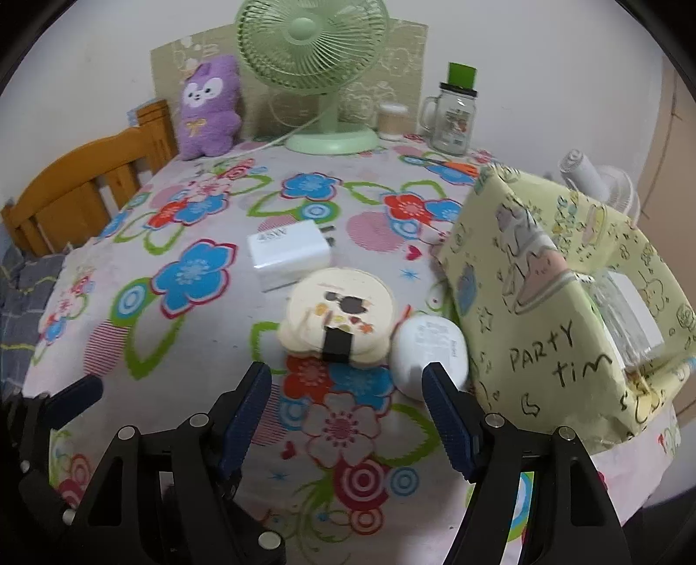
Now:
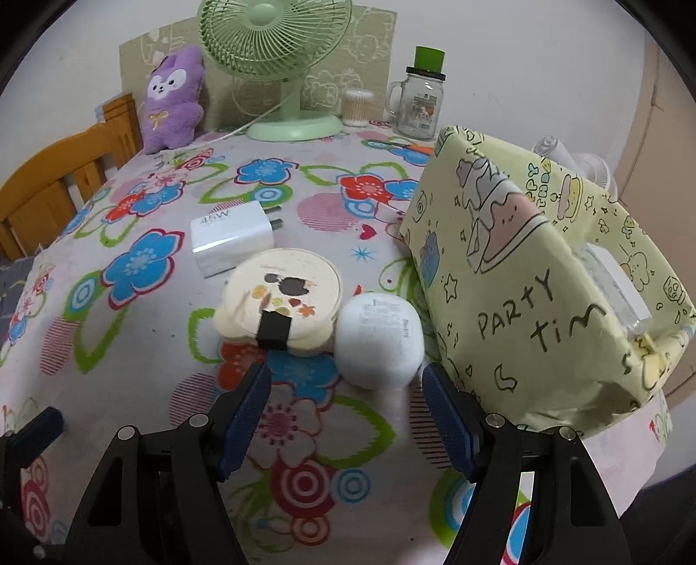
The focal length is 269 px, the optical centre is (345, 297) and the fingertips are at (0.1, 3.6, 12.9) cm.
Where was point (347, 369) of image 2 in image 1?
[402, 382]
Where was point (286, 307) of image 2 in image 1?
[347, 325]
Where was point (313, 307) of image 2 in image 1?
[371, 325]
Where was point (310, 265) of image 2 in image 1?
[366, 285]
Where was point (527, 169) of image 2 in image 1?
[557, 203]
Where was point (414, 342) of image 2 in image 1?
[460, 362]
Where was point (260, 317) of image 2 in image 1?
[324, 333]
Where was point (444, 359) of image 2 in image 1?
[476, 381]
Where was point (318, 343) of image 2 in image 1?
[377, 357]
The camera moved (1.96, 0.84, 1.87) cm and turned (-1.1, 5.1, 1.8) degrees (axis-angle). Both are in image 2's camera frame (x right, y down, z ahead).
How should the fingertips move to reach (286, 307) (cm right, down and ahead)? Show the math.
In image 1: (347, 325)
Lens distortion: small
Without the rotation = (347, 325) rotated by (1.1, -5.1, -1.8) degrees = (324, 320)
Shift in x = 324 - 286 = 38 px
Pixels from centre = 324 - 345 = -21 px
Depth = (focal length * move right - pixels from centre * move ahead) / shift = (269 * 1.96 - (-21) * 1.87) / 38 = (527.24 - (-39.27)) / 38 = 566.51 / 38 = 14.9 cm
Right of the camera = (x - centre x) * depth / focal length = (286 - 345) * 14.9 / 269 = -3.3 cm
Down from the camera = (y - centre y) * depth / focal length = (307 - 297) * 14.9 / 269 = 0.6 cm
Offset = (right, down, depth) - fingertips = (-3.3, 0.6, 14.9) - (0.1, 3.6, 12.9) = (-3.4, -3.0, 2.0) cm
Between the fingers? no
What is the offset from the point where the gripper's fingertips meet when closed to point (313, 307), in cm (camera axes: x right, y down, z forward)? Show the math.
In image 1: (371, 325)
Lens distortion: small
Without the rotation = (371, 325) rotated by (1.1, -5.1, -1.8) degrees = (348, 319)
Shift in x = 348 - 313 = 35 px
Pixels from centre = 348 - 345 = 3 px
Depth = (focal length * move right - pixels from centre * move ahead) / shift = (269 * 1.96 - 3 * 1.87) / 35 = (527.24 - 5.61) / 35 = 521.63 / 35 = 14.9 cm
Right of the camera = (x - centre x) * depth / focal length = (313 - 345) * 14.9 / 269 = -1.8 cm
Down from the camera = (y - centre y) * depth / focal length = (307 - 297) * 14.9 / 269 = 0.6 cm
Offset = (right, down, depth) - fingertips = (-1.8, 0.6, 14.9) - (0.1, 3.6, 12.9) = (-1.9, -3.0, 2.0) cm
Between the fingers? no
